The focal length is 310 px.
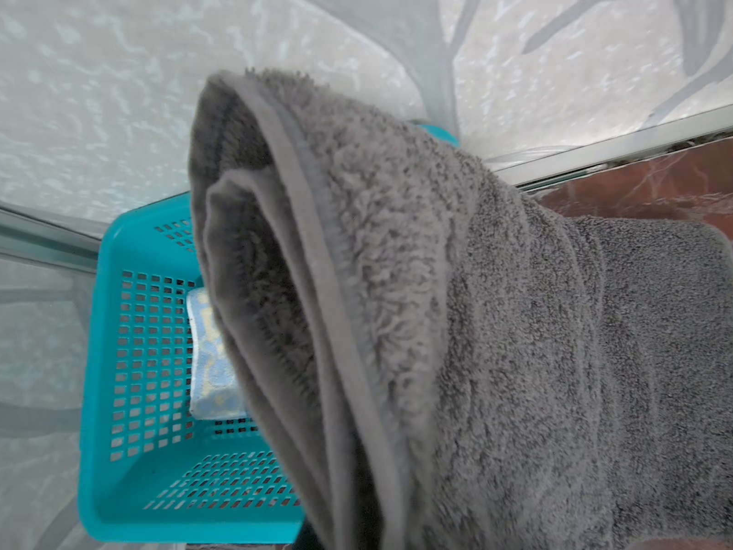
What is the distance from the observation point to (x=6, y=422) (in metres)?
0.265

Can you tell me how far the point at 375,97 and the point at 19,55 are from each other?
0.672 ft

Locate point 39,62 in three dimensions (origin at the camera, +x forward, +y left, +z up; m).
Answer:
(0.167, 0.180, 0.109)

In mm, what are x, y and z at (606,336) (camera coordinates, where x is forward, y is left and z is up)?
(202, -155, -37)

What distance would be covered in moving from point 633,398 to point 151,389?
395 mm

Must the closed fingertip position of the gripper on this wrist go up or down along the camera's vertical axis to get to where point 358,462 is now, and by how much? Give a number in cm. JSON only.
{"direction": "up", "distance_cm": 1.8}

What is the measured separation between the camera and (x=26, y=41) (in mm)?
157

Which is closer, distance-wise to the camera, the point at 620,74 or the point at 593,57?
the point at 593,57

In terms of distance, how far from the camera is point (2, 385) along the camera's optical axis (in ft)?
0.874

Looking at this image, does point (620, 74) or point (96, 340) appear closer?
point (620, 74)

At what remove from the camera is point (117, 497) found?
258mm

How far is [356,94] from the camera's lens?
0.226 metres

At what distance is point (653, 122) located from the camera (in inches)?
12.29

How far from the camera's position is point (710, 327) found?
0.720 ft

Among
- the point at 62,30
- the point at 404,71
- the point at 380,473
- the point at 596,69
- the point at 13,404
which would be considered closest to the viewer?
the point at 380,473

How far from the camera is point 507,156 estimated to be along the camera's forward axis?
33.0 centimetres

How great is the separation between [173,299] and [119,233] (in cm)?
8.0

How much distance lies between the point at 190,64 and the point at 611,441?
32.6 cm

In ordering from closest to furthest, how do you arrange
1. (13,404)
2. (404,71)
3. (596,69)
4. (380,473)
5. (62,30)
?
1. (380,473)
2. (62,30)
3. (404,71)
4. (596,69)
5. (13,404)

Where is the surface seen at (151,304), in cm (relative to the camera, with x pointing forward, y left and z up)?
(31.6, 22.2, -2.8)

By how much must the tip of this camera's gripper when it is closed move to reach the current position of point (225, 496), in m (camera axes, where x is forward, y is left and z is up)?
(0.153, 0.112, -0.115)

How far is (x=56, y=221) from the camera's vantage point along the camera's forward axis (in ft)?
0.963

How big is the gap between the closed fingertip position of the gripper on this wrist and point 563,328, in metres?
0.128

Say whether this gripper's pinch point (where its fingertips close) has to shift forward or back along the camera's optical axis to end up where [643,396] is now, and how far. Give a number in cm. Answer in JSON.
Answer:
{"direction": "forward", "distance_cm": 10.3}

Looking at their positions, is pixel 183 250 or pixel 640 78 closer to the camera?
pixel 640 78

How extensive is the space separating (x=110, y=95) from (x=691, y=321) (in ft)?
1.357

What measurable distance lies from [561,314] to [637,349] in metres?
0.086
